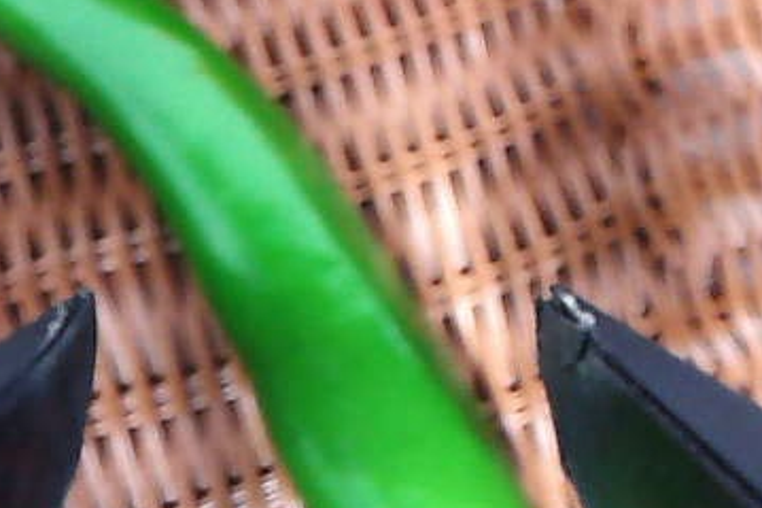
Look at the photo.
<question>left or right for the pepper located at (245, 243)</question>
<answer>Left for the pepper located at (245, 243).</answer>
<question>What distance separates the pepper located at (245, 243) from the camera?</question>
<answer>About 135 mm from the camera.</answer>
